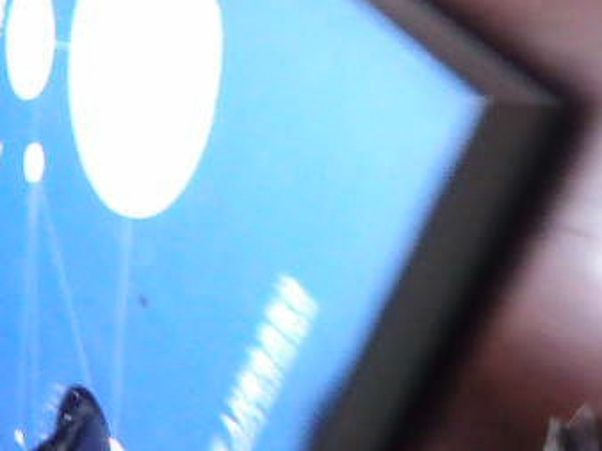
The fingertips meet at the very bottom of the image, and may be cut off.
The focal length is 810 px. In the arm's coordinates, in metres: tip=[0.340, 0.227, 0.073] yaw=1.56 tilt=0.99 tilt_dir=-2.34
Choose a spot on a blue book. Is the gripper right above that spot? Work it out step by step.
Blue book: pixel (209, 172)
Spot straight below the gripper: (485, 394)
Error right in the picture ≈ -0.040 m
Error up in the picture ≈ 0.031 m
Picture right, in the arm's axes = (cos(yaw), sin(yaw)) = (cos(1.56), sin(1.56)) = (0.011, 1.000)
Picture up, in the arm's axes = (-sin(yaw), cos(yaw)) = (-1.000, 0.011)
Move = error right · picture right + error up · picture up = -0.040 · (0.011, 1.000) + 0.031 · (-1.000, 0.011) = (-0.031, -0.040) m
New position = tip + move = (0.340, 0.227) + (-0.031, -0.040) = (0.309, 0.187) m
Distance to move = √((-0.031)² + (-0.040)²) = 0.051 m
Lined up (within 0.02 m)? 0.051 ≥ 0.02, so no
